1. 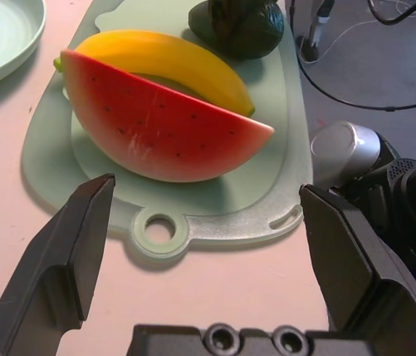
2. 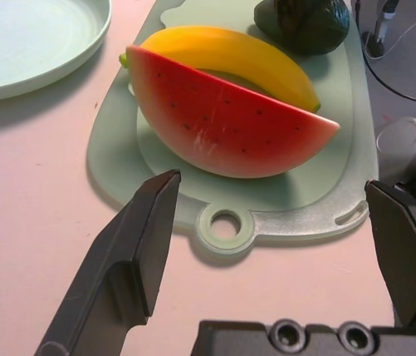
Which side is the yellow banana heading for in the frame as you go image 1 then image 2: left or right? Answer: right
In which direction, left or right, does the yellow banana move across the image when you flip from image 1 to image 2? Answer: right
